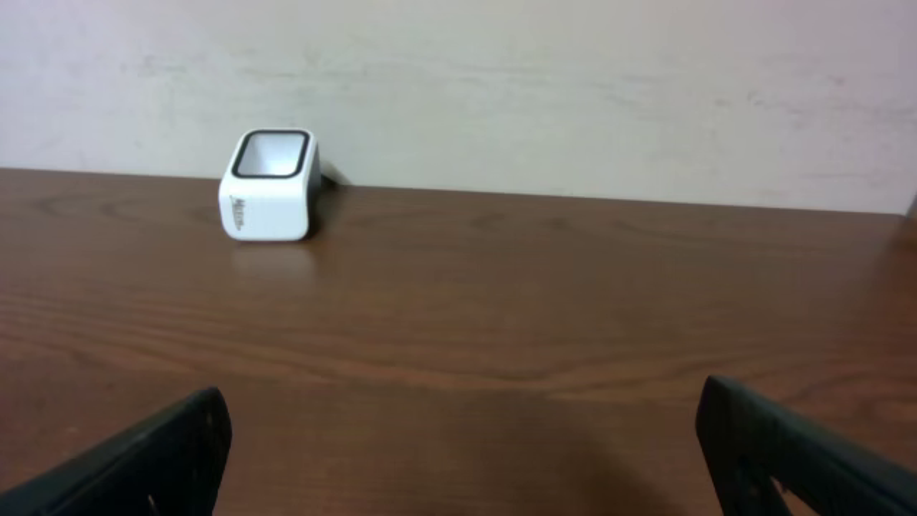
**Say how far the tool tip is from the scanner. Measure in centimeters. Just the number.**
41

